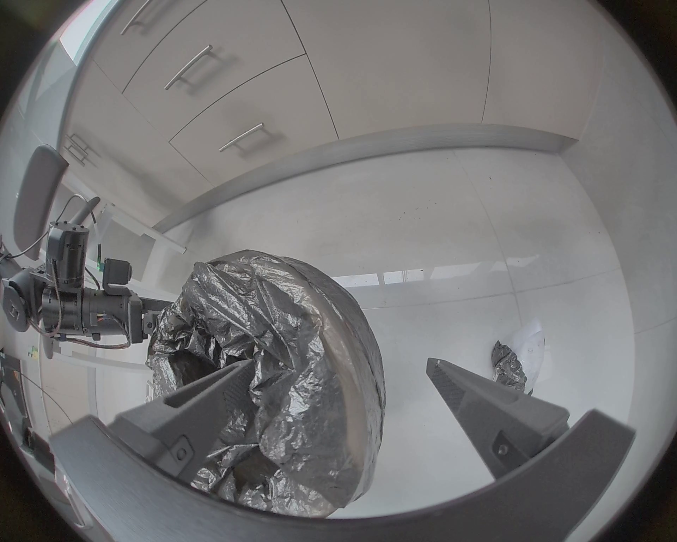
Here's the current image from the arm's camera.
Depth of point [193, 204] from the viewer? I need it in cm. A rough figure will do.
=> 66 centimeters.
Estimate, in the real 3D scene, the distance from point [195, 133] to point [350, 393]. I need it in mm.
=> 641 millimeters.
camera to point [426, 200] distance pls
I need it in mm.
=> 400 millimeters.
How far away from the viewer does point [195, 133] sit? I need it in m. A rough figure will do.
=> 0.34 meters.
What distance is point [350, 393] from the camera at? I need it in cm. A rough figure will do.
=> 9 centimeters.
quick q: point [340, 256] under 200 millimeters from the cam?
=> No.
